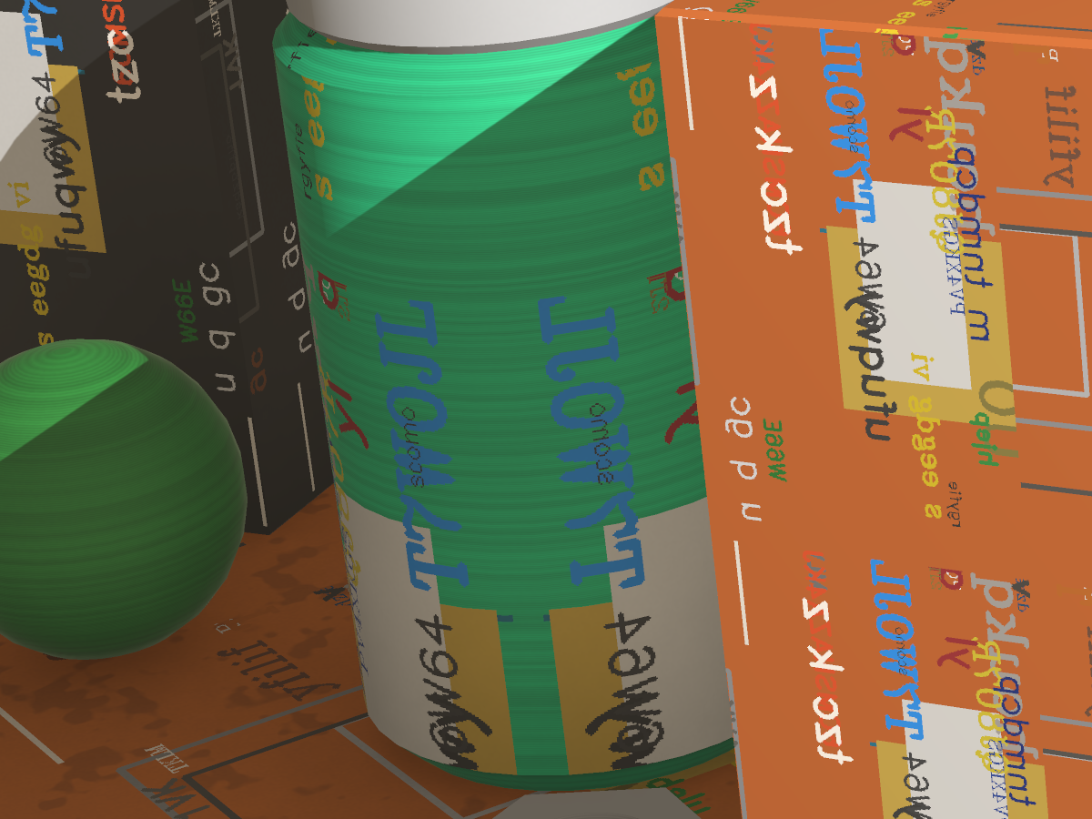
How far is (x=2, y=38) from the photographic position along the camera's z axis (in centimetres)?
92.5

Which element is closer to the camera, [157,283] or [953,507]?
[953,507]

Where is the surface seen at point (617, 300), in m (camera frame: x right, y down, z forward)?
(0.011, -0.017, 0.795)

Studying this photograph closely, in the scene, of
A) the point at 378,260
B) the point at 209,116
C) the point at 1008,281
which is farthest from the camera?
the point at 209,116

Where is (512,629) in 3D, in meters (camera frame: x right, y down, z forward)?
(-0.005, 0.035, 0.816)

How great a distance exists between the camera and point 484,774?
0.831 metres

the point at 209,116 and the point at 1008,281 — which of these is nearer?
the point at 1008,281

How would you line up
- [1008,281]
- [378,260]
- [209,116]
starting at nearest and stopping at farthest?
[1008,281] → [378,260] → [209,116]

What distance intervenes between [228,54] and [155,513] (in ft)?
0.305

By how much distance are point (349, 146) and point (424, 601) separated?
0.258ft

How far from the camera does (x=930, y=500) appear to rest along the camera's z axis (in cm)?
58.8

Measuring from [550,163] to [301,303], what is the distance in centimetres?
16.7

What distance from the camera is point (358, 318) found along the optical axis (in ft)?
2.650

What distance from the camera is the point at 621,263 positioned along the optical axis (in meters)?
0.793

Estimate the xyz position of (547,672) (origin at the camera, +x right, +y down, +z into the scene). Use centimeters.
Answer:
(0.0, 4.2, 81.8)

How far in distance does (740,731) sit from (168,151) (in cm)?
32.7

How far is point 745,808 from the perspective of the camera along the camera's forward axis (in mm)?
620

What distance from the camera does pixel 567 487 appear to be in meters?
0.805

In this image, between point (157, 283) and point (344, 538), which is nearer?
point (344, 538)

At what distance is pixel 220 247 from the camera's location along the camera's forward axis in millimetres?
920

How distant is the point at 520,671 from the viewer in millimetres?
819

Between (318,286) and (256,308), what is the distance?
11.5 centimetres

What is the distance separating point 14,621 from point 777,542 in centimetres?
30.5
